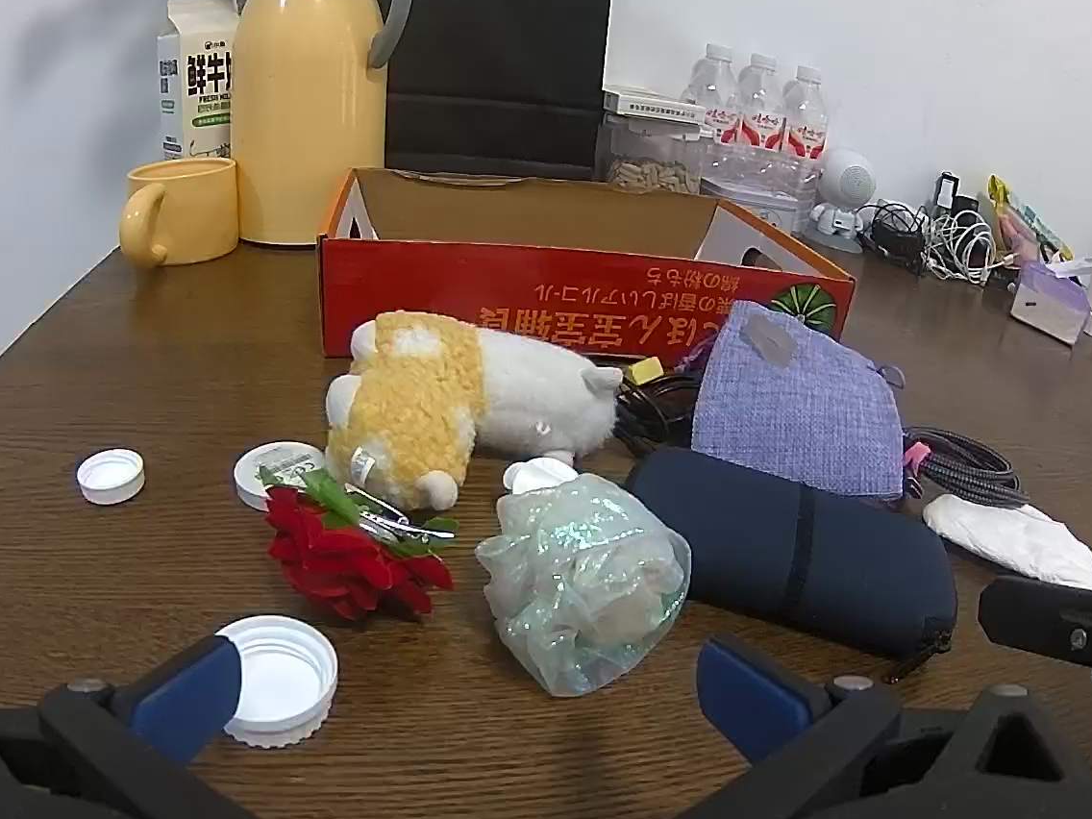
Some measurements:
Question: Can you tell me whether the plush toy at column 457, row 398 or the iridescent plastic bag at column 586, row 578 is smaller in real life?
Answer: the iridescent plastic bag

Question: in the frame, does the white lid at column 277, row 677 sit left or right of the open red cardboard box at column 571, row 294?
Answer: left

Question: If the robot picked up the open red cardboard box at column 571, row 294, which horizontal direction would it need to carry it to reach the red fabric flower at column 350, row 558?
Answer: left

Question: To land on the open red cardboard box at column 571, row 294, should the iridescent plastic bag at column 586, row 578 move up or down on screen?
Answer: up

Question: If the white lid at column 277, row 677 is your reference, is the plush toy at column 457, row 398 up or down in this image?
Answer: up

